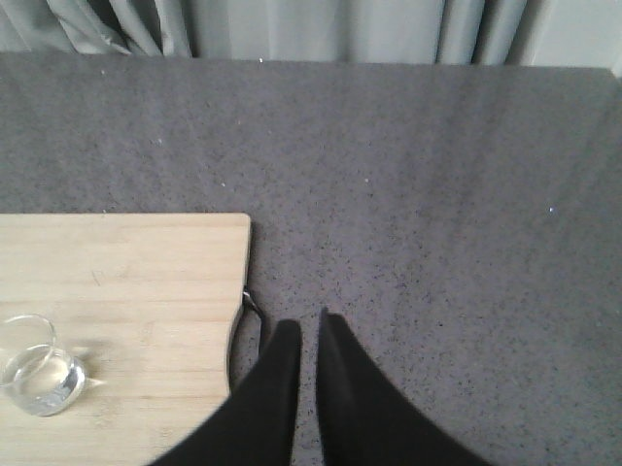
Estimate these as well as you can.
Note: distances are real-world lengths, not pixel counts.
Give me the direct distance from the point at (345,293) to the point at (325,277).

My estimate is 25 mm.

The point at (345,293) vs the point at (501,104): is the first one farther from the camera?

no

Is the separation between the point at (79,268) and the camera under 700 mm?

yes

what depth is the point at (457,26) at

The camera is 633 mm from the point at (457,26).

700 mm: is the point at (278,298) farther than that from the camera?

no

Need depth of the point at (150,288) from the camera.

395 mm, roughly.

